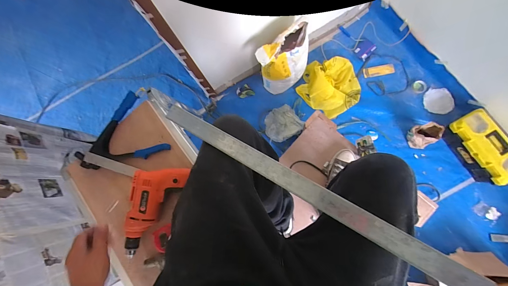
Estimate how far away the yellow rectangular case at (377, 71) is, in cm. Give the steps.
Endpoints: (363, 73), (394, 68)
Real span ≈ 21.9 cm
Span in the image = sqrt((394 - 363)^2 + (73 - 68)^2) = 31 px
Focal length ≈ 230 px
Depth = focal length * real span / span in the image = 230 * 21.9 / 31 = 162.5 cm
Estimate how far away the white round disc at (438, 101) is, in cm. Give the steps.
Endpoints: (422, 101), (454, 101)
Real span ≈ 20.8 cm
Span in the image = 454 - 422 = 32 px
Depth = focal length * real span / span in the image = 230 * 20.8 / 32 = 149.5 cm
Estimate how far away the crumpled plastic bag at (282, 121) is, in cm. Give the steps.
Endpoints: (266, 135), (294, 111)
Real span ≈ 25.6 cm
Span in the image = sqrt((294 - 266)^2 + (135 - 111)^2) = 37 px
Depth = focal length * real span / span in the image = 230 * 25.6 / 37 = 159.1 cm
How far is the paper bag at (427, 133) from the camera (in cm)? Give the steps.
Endpoints: (408, 145), (444, 127)
Real span ≈ 24.0 cm
Span in the image = sqrt((444 - 408)^2 + (145 - 127)^2) = 40 px
Depth = focal length * real span / span in the image = 230 * 24.0 / 40 = 138.0 cm
